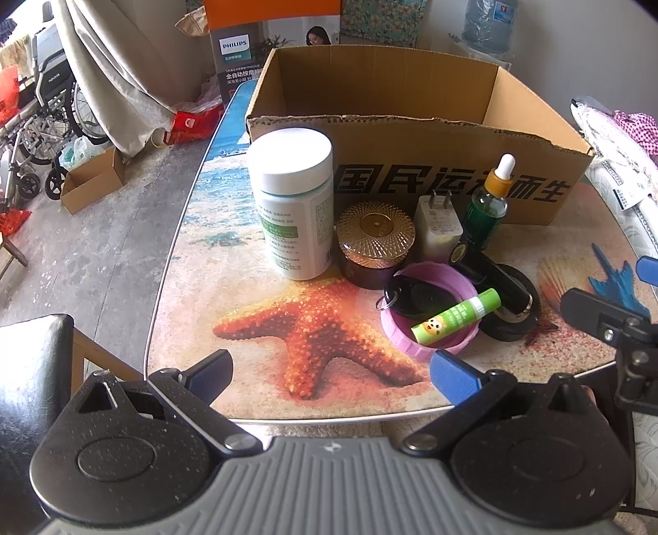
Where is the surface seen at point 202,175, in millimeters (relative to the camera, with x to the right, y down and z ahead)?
(-155, -127, 332)

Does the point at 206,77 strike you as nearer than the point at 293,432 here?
No

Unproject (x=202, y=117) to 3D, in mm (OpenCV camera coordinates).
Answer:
(-544, -697, 1092)

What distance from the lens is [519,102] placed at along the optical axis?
0.289 m

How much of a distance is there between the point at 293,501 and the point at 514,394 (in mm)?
75

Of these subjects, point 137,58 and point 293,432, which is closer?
point 293,432

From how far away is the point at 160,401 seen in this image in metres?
0.077

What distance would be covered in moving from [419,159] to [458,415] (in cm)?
19.5

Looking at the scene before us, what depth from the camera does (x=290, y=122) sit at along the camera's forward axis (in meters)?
0.184

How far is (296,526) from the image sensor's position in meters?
0.037

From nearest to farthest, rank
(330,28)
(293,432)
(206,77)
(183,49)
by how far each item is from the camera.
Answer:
(293,432), (330,28), (183,49), (206,77)

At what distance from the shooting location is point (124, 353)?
69.8 centimetres

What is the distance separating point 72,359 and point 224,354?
34.8 centimetres

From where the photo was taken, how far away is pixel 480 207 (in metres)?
0.225

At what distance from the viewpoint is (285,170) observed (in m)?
0.161

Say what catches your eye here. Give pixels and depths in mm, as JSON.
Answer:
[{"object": "black tape roll", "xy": [513, 324], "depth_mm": 208}, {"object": "white charger", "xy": [438, 229], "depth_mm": 216}, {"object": "green glue stick", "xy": [457, 315], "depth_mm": 194}, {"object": "white bottle", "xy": [294, 205], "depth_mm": 179}, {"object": "worktop", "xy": [255, 296], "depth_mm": 242}, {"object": "black key fob", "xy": [411, 298], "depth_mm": 206}]

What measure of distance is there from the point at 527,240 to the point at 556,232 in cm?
5.8

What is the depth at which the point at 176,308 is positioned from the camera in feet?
0.777
